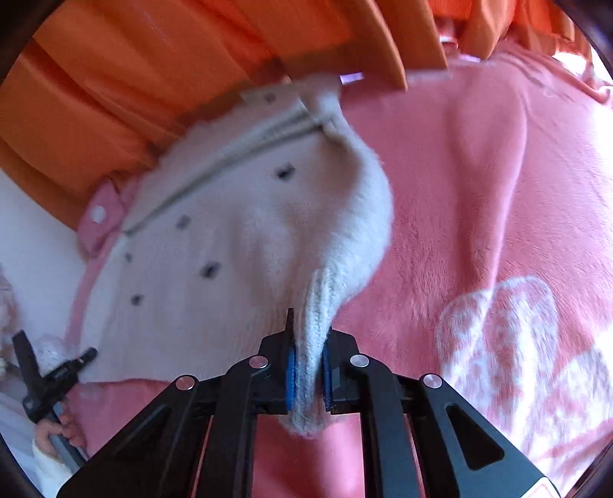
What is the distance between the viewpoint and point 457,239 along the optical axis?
0.509 ft

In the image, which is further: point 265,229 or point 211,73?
point 211,73

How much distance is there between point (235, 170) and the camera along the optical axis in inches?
12.10

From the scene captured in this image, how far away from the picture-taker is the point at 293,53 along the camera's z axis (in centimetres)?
30.3

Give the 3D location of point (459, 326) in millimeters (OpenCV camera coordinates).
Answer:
(96, 44, 121)

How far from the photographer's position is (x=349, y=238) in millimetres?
134

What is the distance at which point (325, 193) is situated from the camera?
0.700ft

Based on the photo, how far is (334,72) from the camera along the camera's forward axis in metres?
0.33

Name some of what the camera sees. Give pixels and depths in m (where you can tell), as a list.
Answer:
- pink blanket (498,229)
- sweater (229,245): 0.239 m

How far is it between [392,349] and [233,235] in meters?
0.19

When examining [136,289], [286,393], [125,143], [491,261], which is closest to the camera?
[286,393]

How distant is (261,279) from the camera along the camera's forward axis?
7.80 inches

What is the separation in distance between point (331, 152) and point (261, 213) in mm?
100

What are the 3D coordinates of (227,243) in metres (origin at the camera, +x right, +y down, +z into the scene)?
(-0.082, -0.013, 0.242)

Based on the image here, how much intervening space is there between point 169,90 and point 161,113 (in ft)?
0.22

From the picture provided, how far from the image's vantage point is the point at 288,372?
0.08 metres

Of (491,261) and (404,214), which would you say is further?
(404,214)

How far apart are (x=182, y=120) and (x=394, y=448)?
619mm
